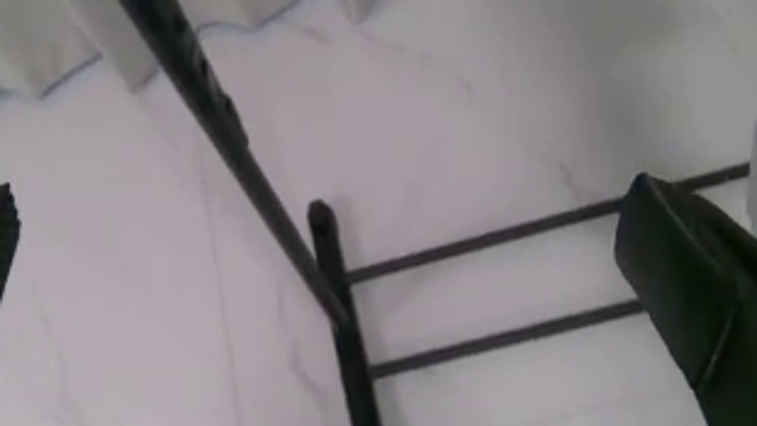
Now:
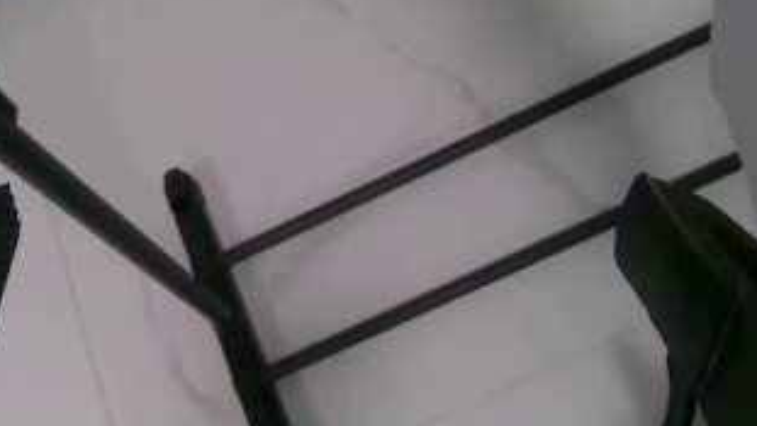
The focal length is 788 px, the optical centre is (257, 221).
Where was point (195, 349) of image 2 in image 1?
[312, 345]
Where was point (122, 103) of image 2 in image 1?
[282, 140]
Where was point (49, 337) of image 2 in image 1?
[196, 315]
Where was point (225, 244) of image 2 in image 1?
[349, 267]
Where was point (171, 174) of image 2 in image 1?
[315, 203]
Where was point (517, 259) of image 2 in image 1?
[588, 318]
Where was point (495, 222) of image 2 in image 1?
[574, 286]
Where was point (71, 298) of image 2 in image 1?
[218, 288]
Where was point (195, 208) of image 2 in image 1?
[330, 234]
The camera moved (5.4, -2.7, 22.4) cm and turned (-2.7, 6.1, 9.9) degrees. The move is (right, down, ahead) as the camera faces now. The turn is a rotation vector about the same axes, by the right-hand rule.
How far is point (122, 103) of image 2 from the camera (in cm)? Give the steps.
Match in image 1: (282, 140)
Lens distortion: small
With the camera's turn undone = (282, 140) rotated by (2.7, -6.1, -9.9) degrees = (181, 106)
Disparity in x = 181 - 122 = 59 px
Pixels from centre = 181 - 257 = -76 px
Depth = (focal length * move right - pixels from centre * move ahead) / disparity = (788 * 5.4 - (-76) * 22.4) / 59 = (4255.2 - (-1702.4)) / 59 = 5957.6 / 59 = 101.0 cm
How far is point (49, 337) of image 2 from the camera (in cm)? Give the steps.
Match in image 1: (196, 315)
Lens distortion: small
With the camera's turn undone = (196, 315) rotated by (2.7, -6.1, -9.9) degrees = (126, 295)
Disparity in x = 126 - 49 = 77 px
Pixels from centre = 126 - 257 = -131 px
Depth = (focal length * move right - pixels from centre * move ahead) / disparity = (788 * 5.4 - (-131) * 22.4) / 77 = (4255.2 - (-2934.4)) / 77 = 7189.6 / 77 = 93.4 cm
